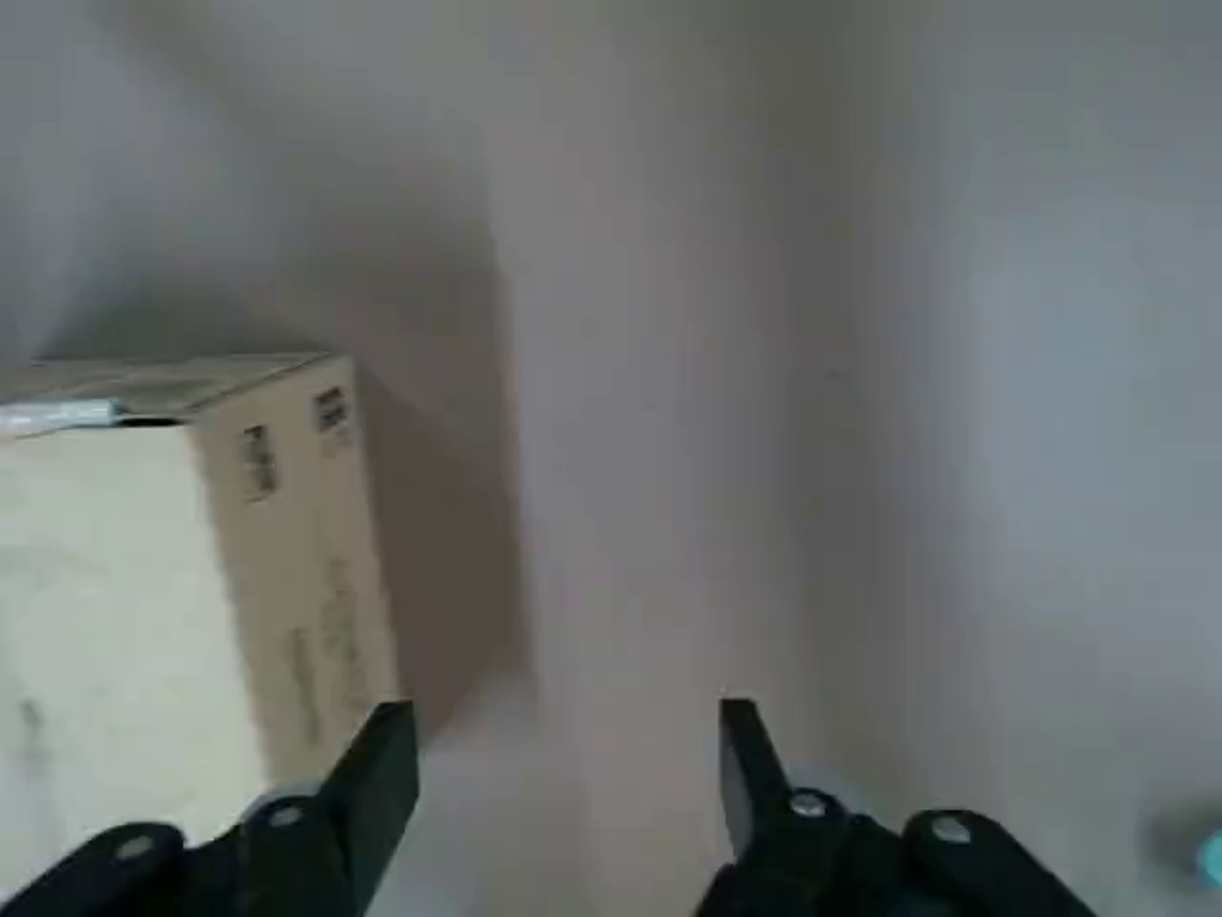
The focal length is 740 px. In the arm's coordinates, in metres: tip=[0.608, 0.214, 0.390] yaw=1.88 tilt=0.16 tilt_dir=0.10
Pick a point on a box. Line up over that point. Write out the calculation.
Box: at (197, 648)
Spot straight below the gripper: (621, 392)
Error right in the picture ≈ -0.217 m
Error up in the picture ≈ -0.101 m
Picture right, in the arm's axes = (cos(yaw), sin(yaw)) = (cos(1.88), sin(1.88)) = (-0.304, 0.953)
Picture up, in the arm's axes = (-sin(yaw), cos(yaw)) = (-0.953, -0.304)
Move = error right × picture right + error up × picture up = -0.217 × (-0.304, 0.953) + (-0.101) × (-0.953, -0.304) = (0.162, -0.176) m
Goal = tip + move = (0.608, 0.214) + (0.162, -0.176) = (0.770, 0.038) m
Distance to move = √(0.162² + (-0.176)²) = 0.239 m
Lined up to begin with (within 0.02 m)? 0.239 ≥ 0.02, so no
